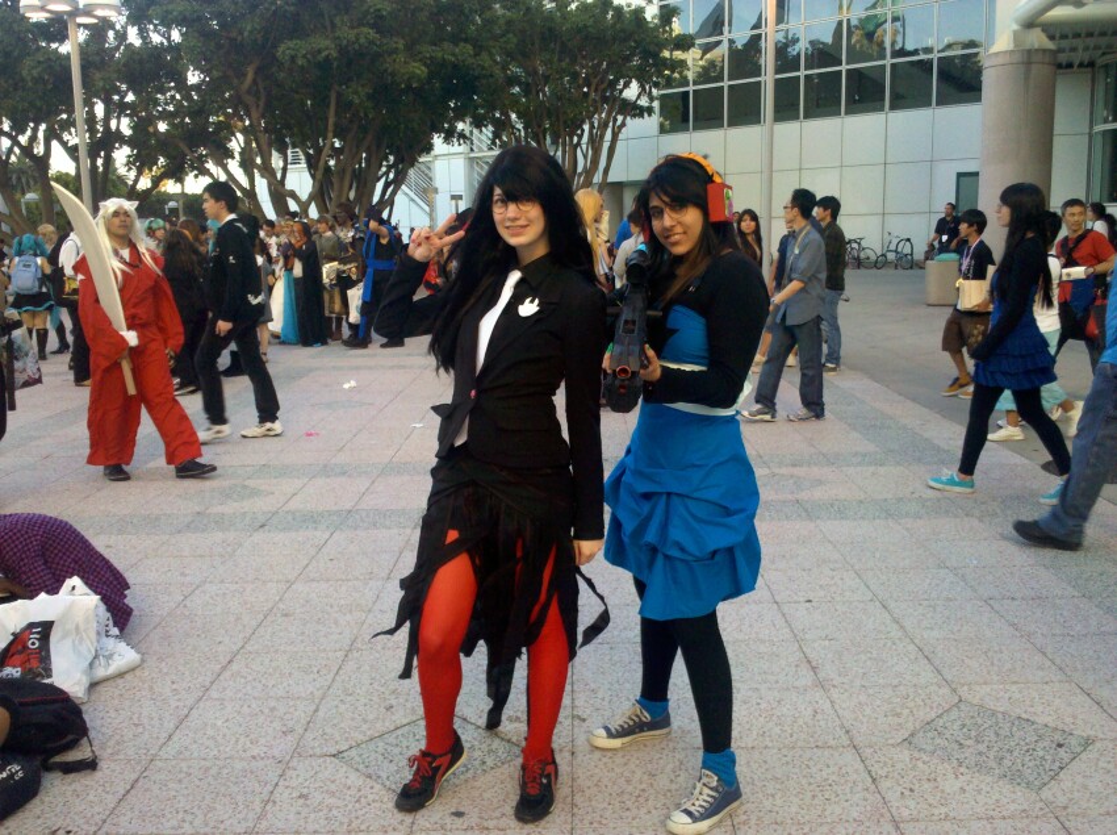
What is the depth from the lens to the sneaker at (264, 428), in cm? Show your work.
Edge pixels: (240, 434), (282, 427)
Actual size parallel to the image plane ~ 32.3 cm
Size in the image = sqrt((282 - 240)**2 + (434 - 427)**2) = 43 px
Focal length ~ 970 px
Depth = focal length * actual size / size in the image = 970 * 32.3 / 43 = 728.6 cm
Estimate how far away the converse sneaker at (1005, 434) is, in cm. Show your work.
Edge pixels: (987, 437), (1024, 434)
Actual size parallel to the image plane ~ 24.2 cm
Size in the image = sqrt((1024 - 987)**2 + (437 - 434)**2) = 37 px
Depth = focal length * actual size / size in the image = 970 * 24.2 / 37 = 634.4 cm
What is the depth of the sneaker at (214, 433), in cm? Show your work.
Edge pixels: (198, 436), (229, 427)
Actual size parallel to the image plane ~ 23.8 cm
Size in the image = sqrt((229 - 198)**2 + (436 - 427)**2) = 32 px
Depth = focal length * actual size / size in the image = 970 * 23.8 / 32 = 721.4 cm
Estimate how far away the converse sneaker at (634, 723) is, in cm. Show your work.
Edge pixels: (589, 739), (670, 715)
Actual size parallel to the image plane ~ 24.5 cm
Size in the image = sqrt((670 - 589)**2 + (739 - 715)**2) = 84 px
Depth = focal length * actual size / size in the image = 970 * 24.5 / 84 = 282.9 cm
